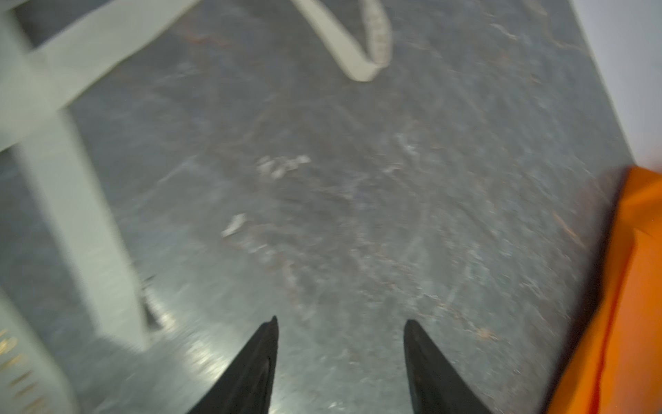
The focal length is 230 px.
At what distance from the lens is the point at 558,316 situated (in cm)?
29.1

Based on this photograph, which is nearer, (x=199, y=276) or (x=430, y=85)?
(x=199, y=276)

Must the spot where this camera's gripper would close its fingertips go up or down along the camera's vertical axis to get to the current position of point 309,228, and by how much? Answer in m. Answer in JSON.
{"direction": "up", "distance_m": 0.032}

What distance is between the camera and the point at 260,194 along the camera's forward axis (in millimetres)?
175

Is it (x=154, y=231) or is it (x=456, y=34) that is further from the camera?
(x=456, y=34)

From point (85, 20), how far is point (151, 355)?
7.88 inches

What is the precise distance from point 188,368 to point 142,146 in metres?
0.143

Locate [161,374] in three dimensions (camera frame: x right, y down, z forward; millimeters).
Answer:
(-115, 106, 154)

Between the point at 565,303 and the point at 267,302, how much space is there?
369 millimetres

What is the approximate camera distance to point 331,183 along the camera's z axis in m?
0.194

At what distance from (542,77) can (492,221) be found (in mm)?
183

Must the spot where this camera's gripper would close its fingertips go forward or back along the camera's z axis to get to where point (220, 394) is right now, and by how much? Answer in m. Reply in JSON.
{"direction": "back", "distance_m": 0.034}

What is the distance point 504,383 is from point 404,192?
0.778ft

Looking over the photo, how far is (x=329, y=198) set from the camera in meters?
0.193

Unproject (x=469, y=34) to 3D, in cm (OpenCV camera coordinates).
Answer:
(14.2, -16.7, 24.5)

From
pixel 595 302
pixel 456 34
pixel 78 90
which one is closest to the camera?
pixel 78 90

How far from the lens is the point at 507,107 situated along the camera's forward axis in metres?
0.262

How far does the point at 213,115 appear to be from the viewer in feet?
0.540

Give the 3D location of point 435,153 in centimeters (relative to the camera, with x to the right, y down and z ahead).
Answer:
(9.9, -4.6, 22.9)

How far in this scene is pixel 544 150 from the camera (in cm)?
28.4

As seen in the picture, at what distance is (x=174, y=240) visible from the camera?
15.7 cm

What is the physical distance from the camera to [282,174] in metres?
0.180

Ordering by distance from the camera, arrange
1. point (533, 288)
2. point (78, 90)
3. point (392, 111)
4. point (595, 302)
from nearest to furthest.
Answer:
point (78, 90) < point (392, 111) < point (533, 288) < point (595, 302)

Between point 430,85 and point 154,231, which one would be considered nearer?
point 154,231

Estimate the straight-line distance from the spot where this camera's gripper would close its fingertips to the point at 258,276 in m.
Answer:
0.098

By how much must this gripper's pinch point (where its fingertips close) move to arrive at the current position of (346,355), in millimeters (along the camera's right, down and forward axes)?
(11, 70, 104)

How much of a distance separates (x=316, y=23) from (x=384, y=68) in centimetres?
6.8
